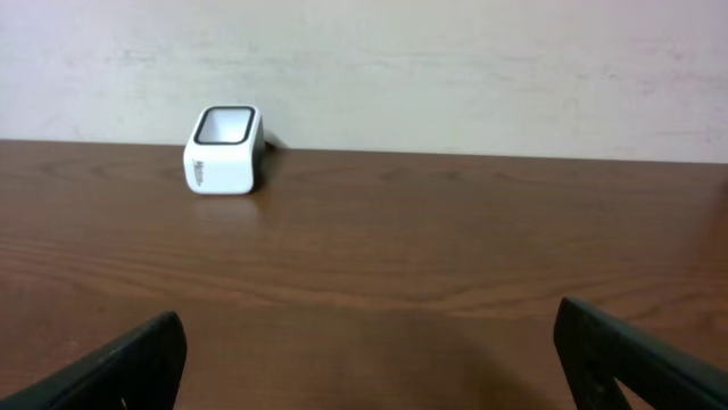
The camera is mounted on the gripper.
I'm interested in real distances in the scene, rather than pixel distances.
| straight-line distance point 635,66 to point 519,79 | 6.2 inches |
| straight-line distance point 317,180 to point 593,172 | 16.1 inches |
| straight-line distance point 371,294 to point 477,41 | 15.4 inches |
| camera proximity point 477,41 vs point 371,294 | point 371,294 |
| point 317,180 depth (from camera) | 20.6 inches |
| point 635,66 z-depth | 20.4 inches |
| point 170,327 compared to point 519,79, nearer | point 170,327 |
